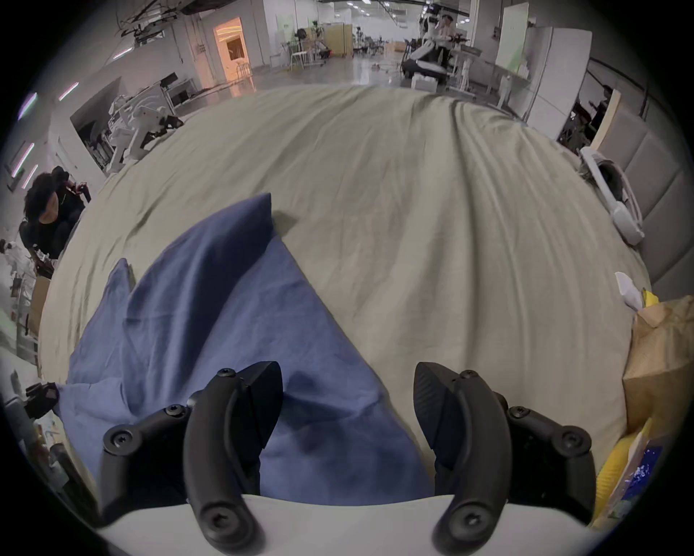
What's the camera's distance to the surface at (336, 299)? ~133 mm.
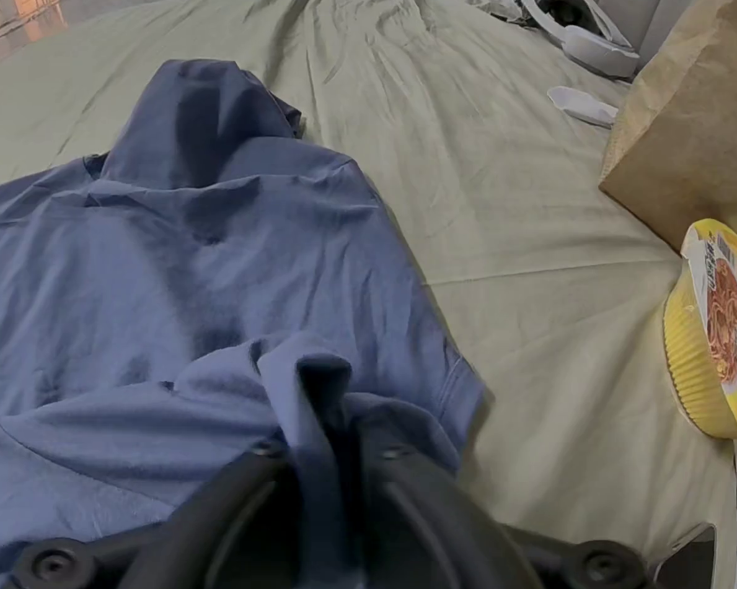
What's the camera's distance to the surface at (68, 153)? ~224 mm.
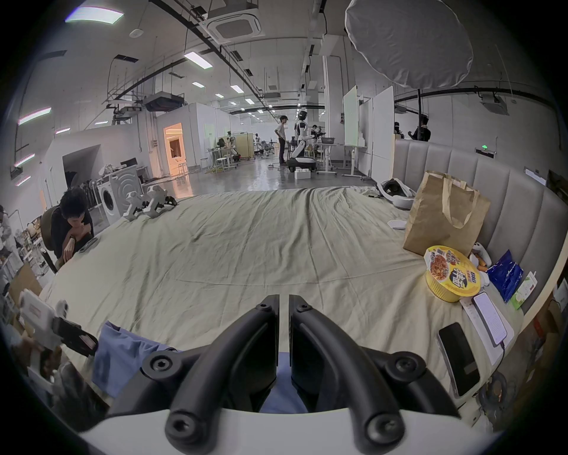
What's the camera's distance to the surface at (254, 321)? ~75 mm.
